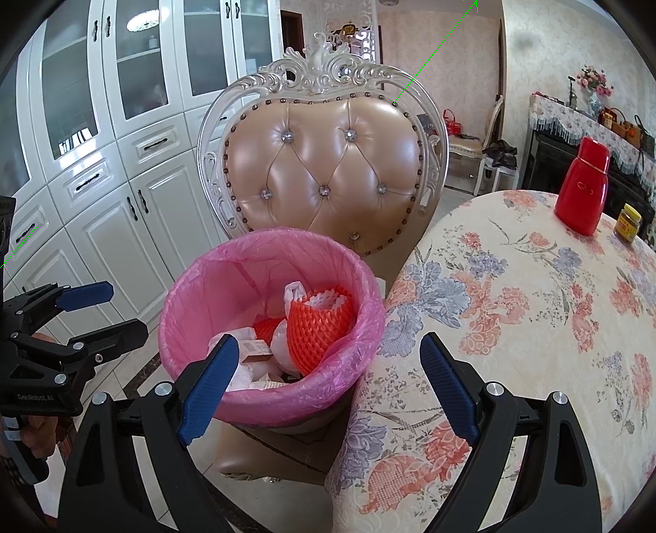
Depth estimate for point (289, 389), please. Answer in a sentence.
That's 6.9 inches.
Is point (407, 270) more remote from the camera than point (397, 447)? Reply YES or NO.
YES.
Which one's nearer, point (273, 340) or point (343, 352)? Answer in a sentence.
Point (343, 352) is in front.
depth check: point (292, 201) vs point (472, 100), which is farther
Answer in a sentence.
I think point (472, 100).
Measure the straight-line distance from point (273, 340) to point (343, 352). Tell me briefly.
7.2 inches
